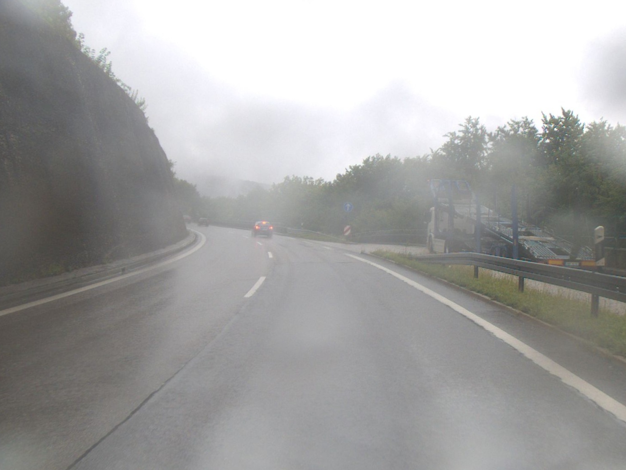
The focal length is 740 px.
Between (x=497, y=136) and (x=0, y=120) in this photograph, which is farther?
(x=497, y=136)

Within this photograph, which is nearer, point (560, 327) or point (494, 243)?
point (560, 327)

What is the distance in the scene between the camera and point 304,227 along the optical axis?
75.4 m

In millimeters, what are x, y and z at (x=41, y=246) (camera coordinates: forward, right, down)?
(19629, -6938, 269)

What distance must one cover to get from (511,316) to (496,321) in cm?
89

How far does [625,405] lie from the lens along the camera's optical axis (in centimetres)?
605

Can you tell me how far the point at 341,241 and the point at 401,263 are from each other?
3218 centimetres

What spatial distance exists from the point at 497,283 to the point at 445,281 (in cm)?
321

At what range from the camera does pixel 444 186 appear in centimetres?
4360

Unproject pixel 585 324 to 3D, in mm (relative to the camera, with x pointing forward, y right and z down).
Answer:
(9819, 3698, 1155)

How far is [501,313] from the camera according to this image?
12.5m

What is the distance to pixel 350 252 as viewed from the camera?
5941cm

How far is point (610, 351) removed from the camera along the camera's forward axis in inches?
328

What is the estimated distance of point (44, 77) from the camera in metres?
24.3

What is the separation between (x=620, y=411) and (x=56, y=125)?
70.1 feet

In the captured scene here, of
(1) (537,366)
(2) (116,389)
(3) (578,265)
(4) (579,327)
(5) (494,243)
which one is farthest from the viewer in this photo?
(5) (494,243)

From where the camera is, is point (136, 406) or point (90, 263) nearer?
point (136, 406)

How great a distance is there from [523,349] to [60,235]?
15980 mm

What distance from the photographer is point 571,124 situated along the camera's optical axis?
2539 inches

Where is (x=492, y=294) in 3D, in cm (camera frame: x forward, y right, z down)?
(1466, 359, 115)

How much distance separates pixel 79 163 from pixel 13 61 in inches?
178

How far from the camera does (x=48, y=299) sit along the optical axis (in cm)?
1614

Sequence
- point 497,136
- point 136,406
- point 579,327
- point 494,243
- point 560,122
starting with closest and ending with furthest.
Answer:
point 136,406
point 579,327
point 494,243
point 560,122
point 497,136
